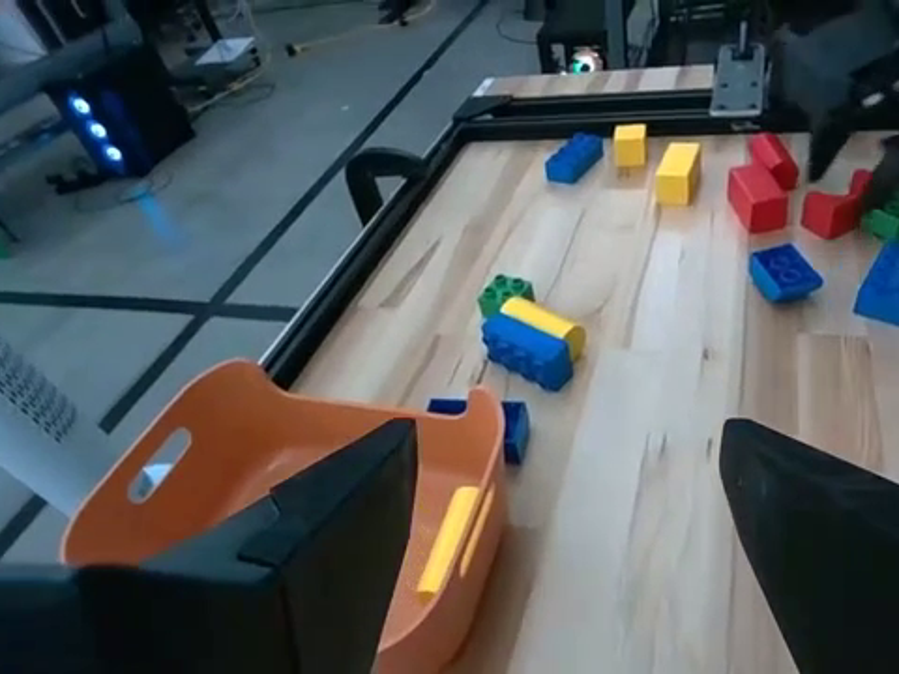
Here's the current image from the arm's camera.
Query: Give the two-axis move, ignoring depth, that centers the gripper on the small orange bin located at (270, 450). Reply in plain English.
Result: In its own frame, the gripper should go toward the small orange bin located at (270, 450) by 0.175 metres left and 0.148 metres down.
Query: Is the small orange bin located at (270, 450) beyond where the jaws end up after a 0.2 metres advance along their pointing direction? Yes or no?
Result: Yes.
